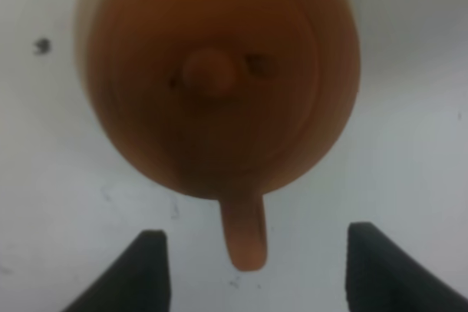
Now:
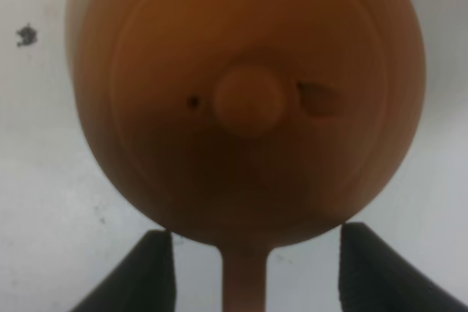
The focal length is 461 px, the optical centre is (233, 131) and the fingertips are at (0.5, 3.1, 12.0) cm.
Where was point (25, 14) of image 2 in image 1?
[39, 27]
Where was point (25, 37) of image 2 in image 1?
[41, 47]
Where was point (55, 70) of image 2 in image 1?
[67, 73]
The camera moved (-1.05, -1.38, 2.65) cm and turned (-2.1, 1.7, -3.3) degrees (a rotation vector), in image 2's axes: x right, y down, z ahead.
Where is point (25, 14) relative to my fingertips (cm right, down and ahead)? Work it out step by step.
In image 1: (39, 27)
Lens distortion: small
With the camera's turn undone = (39, 27) rotated by (2.1, -1.7, 3.3) degrees = (28, -4)
Parallax in y = -4 - 14 = -18 px
Pixels from centre = -4 - 131 = -135 px
Depth = (focal length * move down - pixels from centre * move ahead) / parallax = (461 * (-1.38) - (-135) * 2.65) / (-18) = (-636.18 - (-357.75)) / (-18) = -278.43 / (-18) = 15.5 cm
Right of the camera = (x - centre x) * depth / focal length = (25 - 233) * 15.5 / 461 = -7.0 cm
Down from the camera = (y - centre y) * depth / focal length = (14 - 131) * 15.5 / 461 = -3.9 cm
From the fingertips = (right, down, depth) - fingertips = (-7.0, -3.9, 15.5) - (0.5, 3.1, 12.0) = (-7.5, -7.0, 3.5) cm
Is that point where the fingertips would close? no
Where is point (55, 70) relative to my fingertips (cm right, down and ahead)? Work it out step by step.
In image 1: (67, 73)
Lens distortion: small
With the camera's turn undone = (67, 73) rotated by (2.1, -1.7, 3.3) degrees = (55, 45)
Parallax in y = 45 - 70 = -25 px
Pixels from centre = 45 - 131 = -86 px
Depth = (focal length * move down - pixels from centre * move ahead) / parallax = (461 * (-1.38) - (-86) * 2.65) / (-25) = (-636.18 - (-227.9)) / (-25) = -408.28 / (-25) = 16.3 cm
Right of the camera = (x - centre x) * depth / focal length = (55 - 233) * 16.3 / 461 = -6.3 cm
Down from the camera = (y - centre y) * depth / focal length = (70 - 131) * 16.3 / 461 = -2.2 cm
From the fingertips = (right, down, depth) - fingertips = (-6.3, -2.2, 16.3) - (0.5, 3.1, 12.0) = (-6.8, -5.3, 4.3) cm
Is that point where the fingertips would close? no
